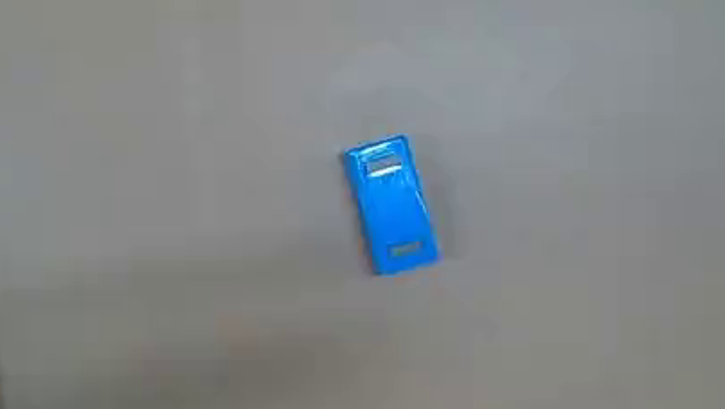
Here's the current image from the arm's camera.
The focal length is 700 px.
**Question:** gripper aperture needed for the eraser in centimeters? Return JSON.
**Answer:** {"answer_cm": 5.6}

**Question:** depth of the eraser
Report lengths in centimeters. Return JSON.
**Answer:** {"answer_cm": 56.8}

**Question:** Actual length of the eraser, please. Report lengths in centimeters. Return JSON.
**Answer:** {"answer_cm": 10.9}

